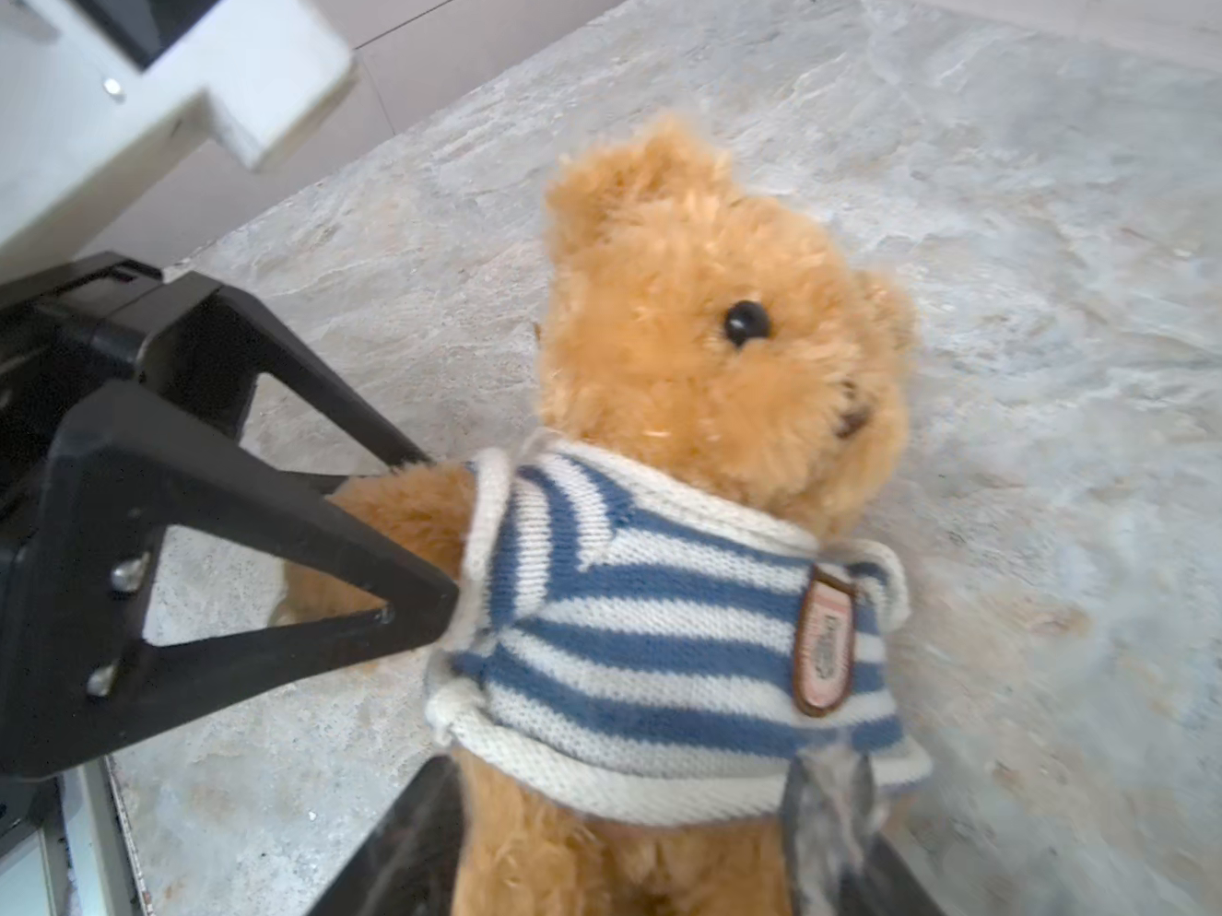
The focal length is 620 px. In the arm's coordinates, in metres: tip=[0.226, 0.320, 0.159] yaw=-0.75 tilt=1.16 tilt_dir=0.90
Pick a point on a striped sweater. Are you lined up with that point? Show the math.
Striped sweater: at (609, 677)
Where the gripper would land if lowered straight down: (645, 849)
Error right in the image ≈ -0.005 m
Error up in the image ≈ 0.030 m
Image right, in the arm's axes = (cos(yaw), sin(yaw)) = (cos(-0.75), sin(-0.75)) = (0.732, -0.682)
Image up, in the arm's axes = (-sin(yaw), cos(yaw)) = (0.682, 0.732)
Move = error right * image right + error up * image up = -0.005 * (0.732, -0.682) + 0.030 * (0.682, 0.732) = (0.017, 0.025) m
Target = tip + move = (0.226, 0.320) + (0.017, 0.025) = (0.243, 0.345) m
Length of the move = sqrt(0.017^2 + 0.025^2) = 0.030 m
Lined up (within 0.02 m)? 0.030 >= 0.02, so no
